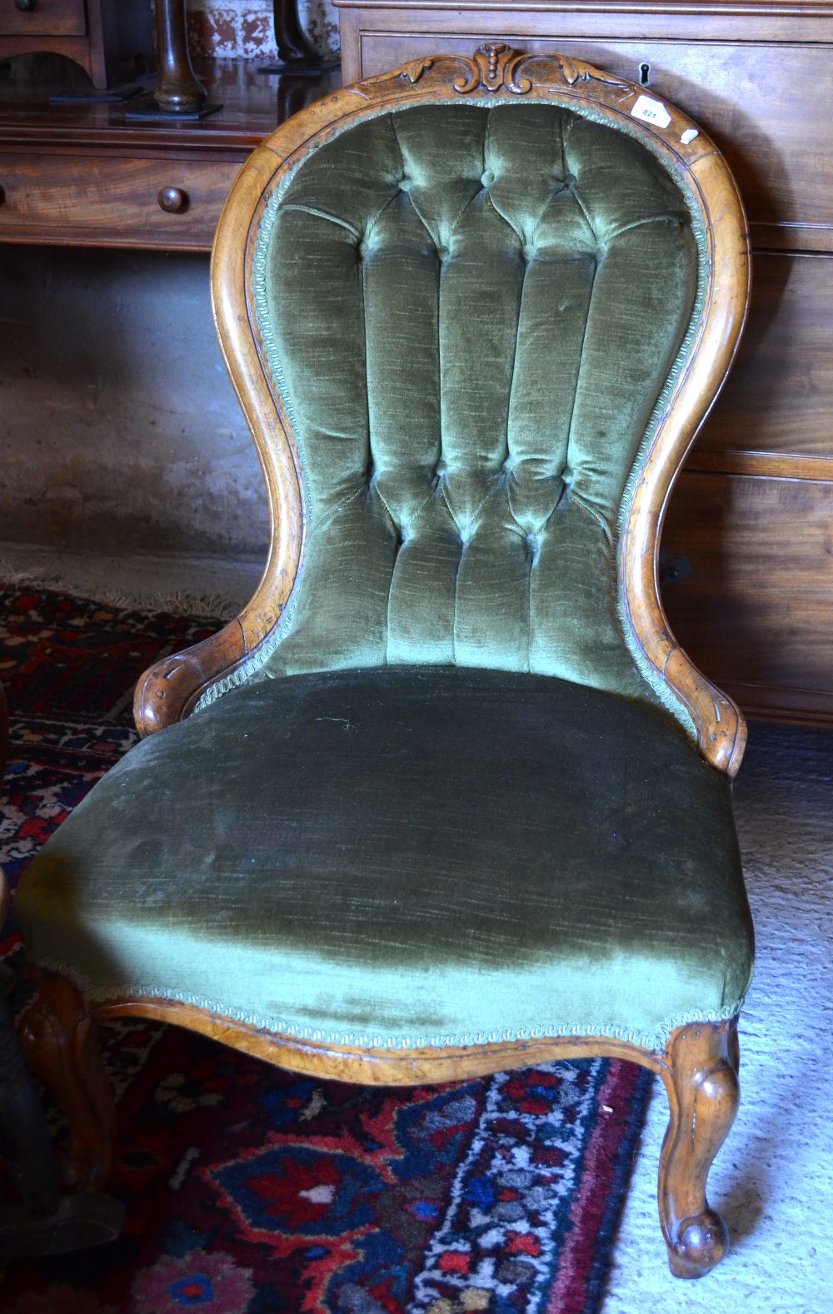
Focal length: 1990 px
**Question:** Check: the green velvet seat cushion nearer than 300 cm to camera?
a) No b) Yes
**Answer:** b

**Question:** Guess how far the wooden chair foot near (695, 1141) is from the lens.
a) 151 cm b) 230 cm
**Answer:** a

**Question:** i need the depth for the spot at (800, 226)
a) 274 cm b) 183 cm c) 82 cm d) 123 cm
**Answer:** b

